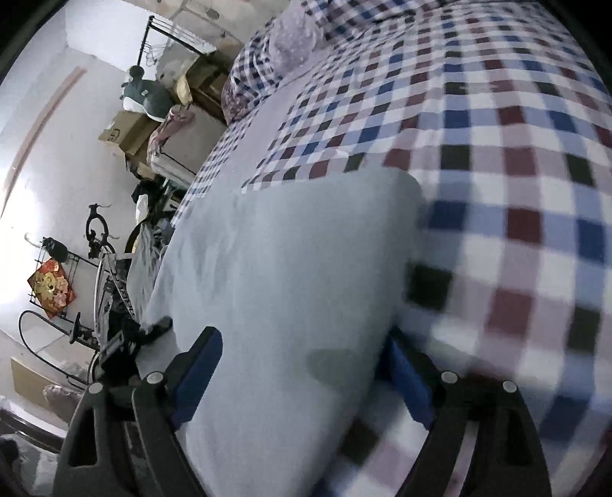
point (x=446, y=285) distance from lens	11.1 centimetres
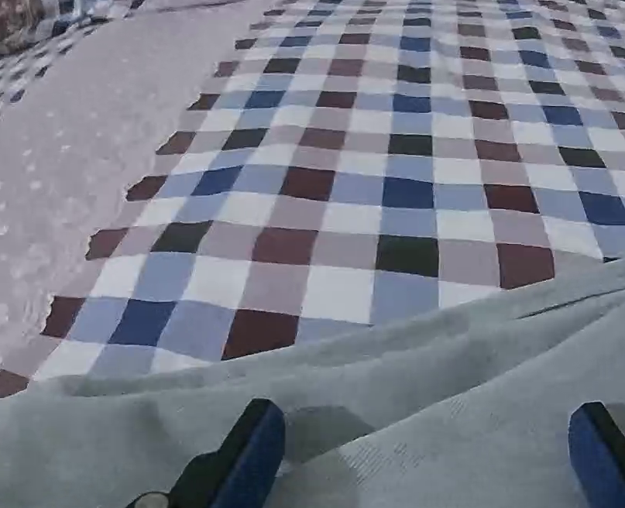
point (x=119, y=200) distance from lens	25.6 centimetres
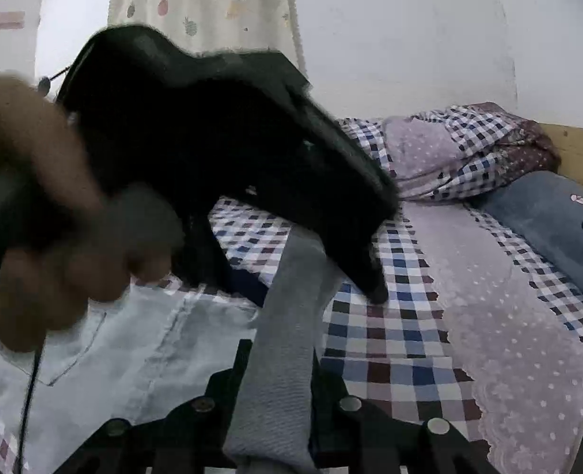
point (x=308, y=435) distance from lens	6.6 centimetres
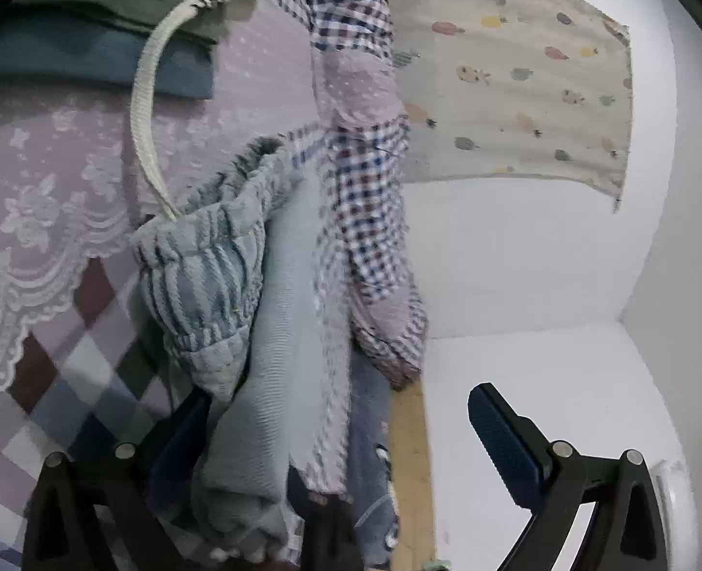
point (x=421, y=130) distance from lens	121.5 centimetres
